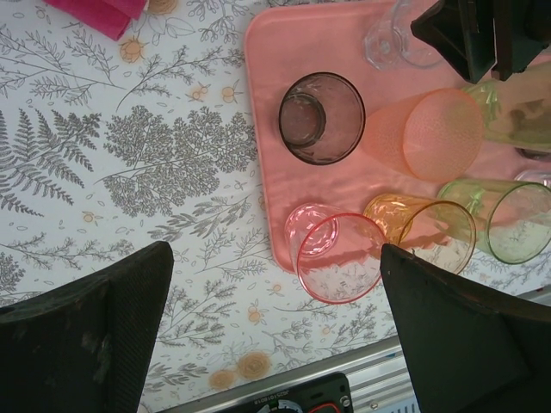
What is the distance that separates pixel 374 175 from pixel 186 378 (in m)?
0.318

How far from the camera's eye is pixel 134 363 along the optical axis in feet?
0.363

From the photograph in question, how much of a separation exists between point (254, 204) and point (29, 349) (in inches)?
11.72

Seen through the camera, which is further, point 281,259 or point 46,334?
point 281,259

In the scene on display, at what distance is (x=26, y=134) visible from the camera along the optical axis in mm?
300

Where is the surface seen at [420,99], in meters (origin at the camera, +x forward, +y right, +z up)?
(0.264, 0.117, 0.085)

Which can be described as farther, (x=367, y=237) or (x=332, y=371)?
(x=332, y=371)

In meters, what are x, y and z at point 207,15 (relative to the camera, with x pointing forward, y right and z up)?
(0.309, -0.060, 0.177)

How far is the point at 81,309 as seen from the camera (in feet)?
0.264

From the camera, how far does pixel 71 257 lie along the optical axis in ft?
1.089

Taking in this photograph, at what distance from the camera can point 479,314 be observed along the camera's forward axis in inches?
2.98

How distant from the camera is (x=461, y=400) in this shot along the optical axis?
84 mm

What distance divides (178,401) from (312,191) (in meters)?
0.291

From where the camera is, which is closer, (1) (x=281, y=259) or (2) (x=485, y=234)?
(2) (x=485, y=234)

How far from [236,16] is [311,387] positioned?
0.427 meters

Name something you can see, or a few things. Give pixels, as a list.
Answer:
- dark glass (322, 118)
- amber glass (423, 228)
- pink glass (339, 256)

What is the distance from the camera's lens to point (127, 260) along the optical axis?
11.7 centimetres

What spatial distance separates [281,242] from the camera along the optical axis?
1.216ft
